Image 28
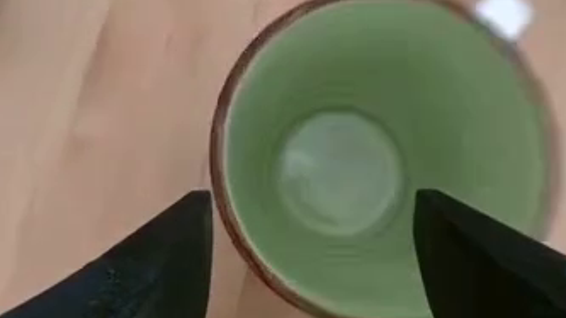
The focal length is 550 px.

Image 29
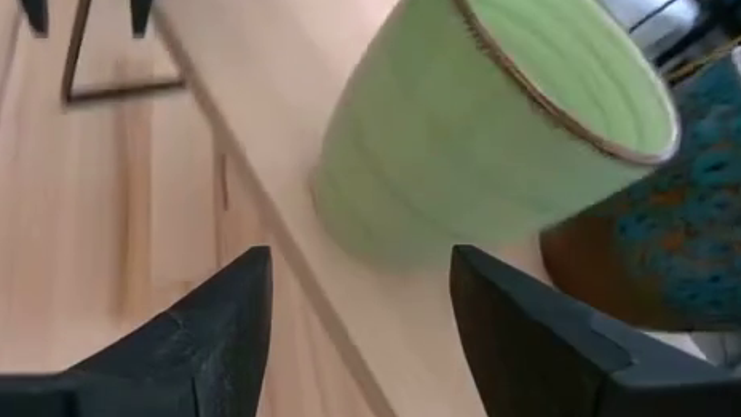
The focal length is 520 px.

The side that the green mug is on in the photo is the right.
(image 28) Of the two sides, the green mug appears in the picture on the right.
